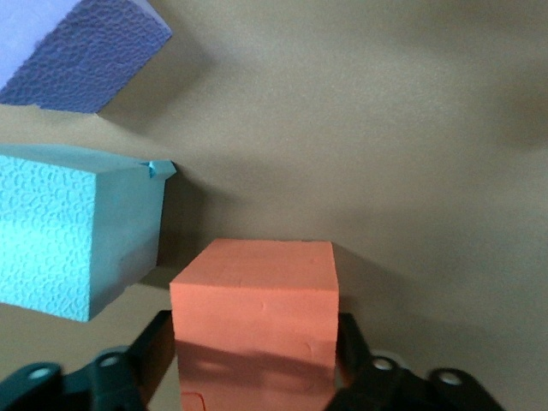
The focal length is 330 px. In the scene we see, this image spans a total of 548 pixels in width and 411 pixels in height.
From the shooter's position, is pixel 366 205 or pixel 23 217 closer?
pixel 23 217

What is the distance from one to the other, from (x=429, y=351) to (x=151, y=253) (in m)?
0.159

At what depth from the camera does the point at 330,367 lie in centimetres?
11.9

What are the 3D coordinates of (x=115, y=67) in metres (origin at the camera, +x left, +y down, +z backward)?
(0.073, -0.064, -0.148)

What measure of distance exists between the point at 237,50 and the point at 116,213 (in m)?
0.094

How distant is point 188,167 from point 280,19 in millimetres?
84

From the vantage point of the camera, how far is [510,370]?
178 millimetres

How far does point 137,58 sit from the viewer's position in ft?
0.509

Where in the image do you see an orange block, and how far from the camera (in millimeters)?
(253,318), 117 millimeters

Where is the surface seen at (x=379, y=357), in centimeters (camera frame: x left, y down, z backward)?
(-3.5, 5.1, -11.3)

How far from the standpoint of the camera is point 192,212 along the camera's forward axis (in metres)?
0.177

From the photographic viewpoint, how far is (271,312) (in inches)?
4.57

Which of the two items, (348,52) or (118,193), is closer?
(118,193)

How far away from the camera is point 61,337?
7.91 inches

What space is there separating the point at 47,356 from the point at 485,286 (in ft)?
0.848

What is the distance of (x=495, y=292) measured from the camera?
0.170 metres

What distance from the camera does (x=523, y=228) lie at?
0.162m
